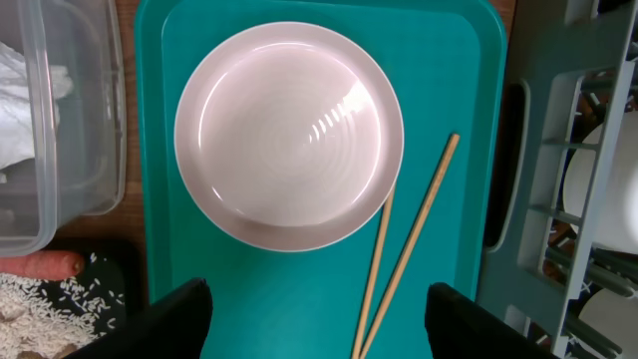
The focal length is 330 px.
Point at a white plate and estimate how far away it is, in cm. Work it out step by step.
Pixel: (289, 124)
Endpoints: (186, 85), (391, 188)
Apparent size = √((391 - 186)² + (188 - 85)²) = 229 px
True size ≈ 18.6 cm
Distance from the camera = focal length · true size / apparent size = 330 · 18.6 / 229 = 26.8 cm
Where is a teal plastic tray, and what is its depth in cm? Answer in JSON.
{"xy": [286, 294], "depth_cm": 30.9}
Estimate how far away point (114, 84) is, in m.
0.26
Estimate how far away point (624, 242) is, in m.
0.24
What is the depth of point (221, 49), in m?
0.25
